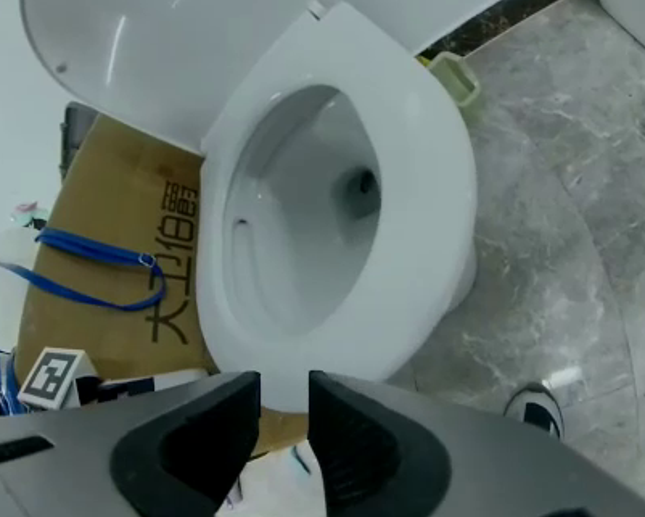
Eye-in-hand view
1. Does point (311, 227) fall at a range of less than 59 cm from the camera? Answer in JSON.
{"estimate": true}
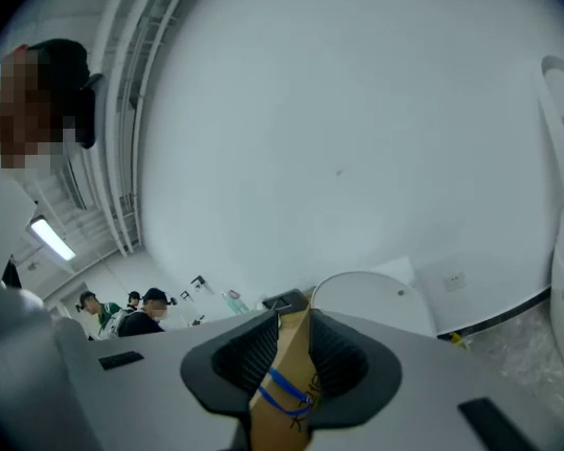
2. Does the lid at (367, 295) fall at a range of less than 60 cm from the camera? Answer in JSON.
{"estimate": true}
